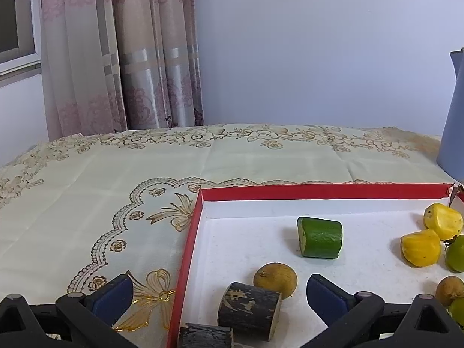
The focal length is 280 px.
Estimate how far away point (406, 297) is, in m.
0.185
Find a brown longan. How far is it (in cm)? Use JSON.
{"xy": [275, 279], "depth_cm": 18.9}
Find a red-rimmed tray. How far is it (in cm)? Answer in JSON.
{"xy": [186, 262], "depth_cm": 20.8}
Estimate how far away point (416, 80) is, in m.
0.858
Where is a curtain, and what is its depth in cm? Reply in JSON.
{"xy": [118, 47], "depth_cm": 72.3}
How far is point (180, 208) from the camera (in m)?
0.313
